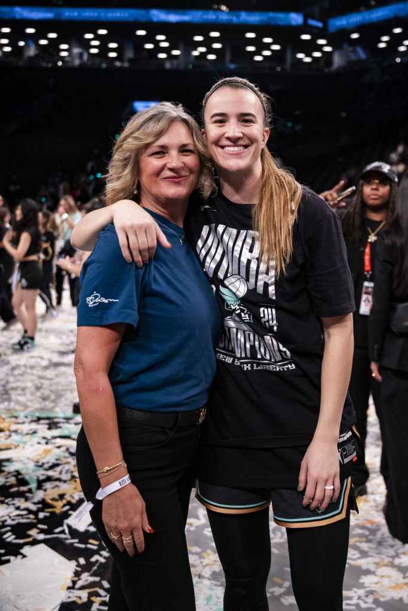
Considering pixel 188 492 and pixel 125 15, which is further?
pixel 125 15

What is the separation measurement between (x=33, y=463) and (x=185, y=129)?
2662 mm

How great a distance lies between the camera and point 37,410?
4.64 metres

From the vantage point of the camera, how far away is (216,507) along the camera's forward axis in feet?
5.20

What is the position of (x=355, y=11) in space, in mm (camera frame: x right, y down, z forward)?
(5889, -11475, 23812)

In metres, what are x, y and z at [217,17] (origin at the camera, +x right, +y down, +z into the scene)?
(0.48, -10.57, 22.39)

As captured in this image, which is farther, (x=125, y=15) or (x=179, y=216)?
(x=125, y=15)

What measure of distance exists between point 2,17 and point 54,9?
187 cm

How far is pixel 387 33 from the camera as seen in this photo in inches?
912

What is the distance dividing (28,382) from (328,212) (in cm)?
440

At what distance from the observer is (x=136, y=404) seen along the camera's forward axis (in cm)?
145

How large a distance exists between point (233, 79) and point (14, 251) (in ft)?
18.3

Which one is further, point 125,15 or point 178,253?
point 125,15

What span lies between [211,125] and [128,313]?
56cm

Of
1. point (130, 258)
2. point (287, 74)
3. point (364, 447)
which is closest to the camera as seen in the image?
point (130, 258)

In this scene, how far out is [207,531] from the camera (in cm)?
289

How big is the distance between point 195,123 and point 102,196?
625 mm

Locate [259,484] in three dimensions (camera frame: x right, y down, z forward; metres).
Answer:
(0.14, 0.45, 1.55)

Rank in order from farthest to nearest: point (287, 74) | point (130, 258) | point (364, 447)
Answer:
1. point (287, 74)
2. point (364, 447)
3. point (130, 258)

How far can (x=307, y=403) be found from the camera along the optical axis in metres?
1.54

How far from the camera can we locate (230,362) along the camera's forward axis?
1569 mm

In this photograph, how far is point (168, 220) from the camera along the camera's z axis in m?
1.63

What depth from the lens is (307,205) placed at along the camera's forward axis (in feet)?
5.00
